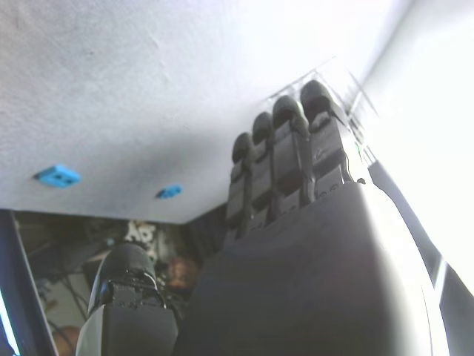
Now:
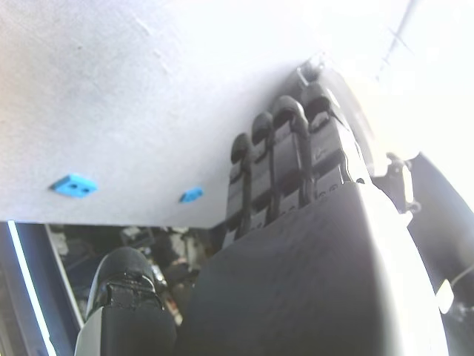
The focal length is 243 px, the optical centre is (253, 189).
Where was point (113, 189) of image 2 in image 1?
[95, 182]
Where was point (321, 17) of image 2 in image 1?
[312, 46]
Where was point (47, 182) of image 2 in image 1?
[31, 171]
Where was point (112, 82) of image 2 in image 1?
[115, 85]
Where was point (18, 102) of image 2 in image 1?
[22, 96]
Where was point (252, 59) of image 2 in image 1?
[247, 76]
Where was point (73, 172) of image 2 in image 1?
[60, 163]
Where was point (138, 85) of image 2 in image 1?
[139, 90]
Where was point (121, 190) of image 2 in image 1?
[103, 183]
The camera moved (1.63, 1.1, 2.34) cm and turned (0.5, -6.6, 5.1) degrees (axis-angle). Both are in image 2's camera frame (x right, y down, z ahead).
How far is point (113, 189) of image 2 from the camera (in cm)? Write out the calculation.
Match in image 1: (95, 182)
Lens distortion: small
Without the rotation = (95, 182) rotated by (-0.5, 6.6, -5.1) degrees = (132, 196)
Parallax in x = 132 − 113 = 19 px
Pixels from centre = 132 − 253 = -121 px
Depth = (focal length × move right − pixels from centre × move ahead) ÷ parallax = (243 × 1.63 − (-121) × 2.34) ÷ 19 = (396.09 − (-283.14)) ÷ 19 = 679.23 ÷ 19 = 35.7 cm
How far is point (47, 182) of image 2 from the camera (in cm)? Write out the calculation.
Match in image 1: (31, 171)
Lens distortion: small
Without the rotation = (31, 171) rotated by (-0.5, 6.6, -5.1) degrees = (77, 191)
Parallax in x = 77 − 47 = 30 px
Pixels from centre = 77 − 253 = -176 px
Depth = (focal length × move right − pixels from centre × move ahead) ÷ parallax = (243 × 1.63 − (-176) × 2.34) ÷ 30 = (396.09 − (-411.84)) ÷ 30 = 807.93 ÷ 30 = 26.9 cm
